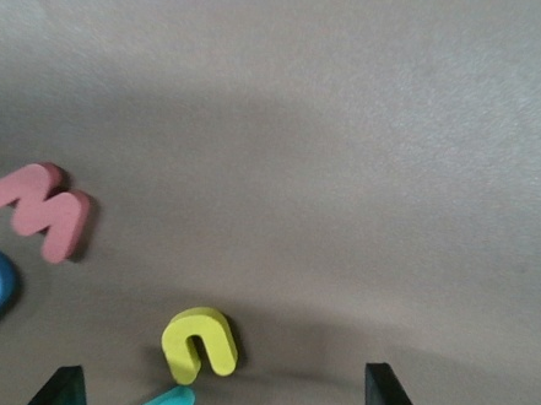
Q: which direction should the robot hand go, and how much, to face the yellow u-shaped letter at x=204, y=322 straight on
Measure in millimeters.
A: 8 mm left and 17 mm up.
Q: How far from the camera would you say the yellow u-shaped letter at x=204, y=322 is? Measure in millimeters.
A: Looks like 163 mm.
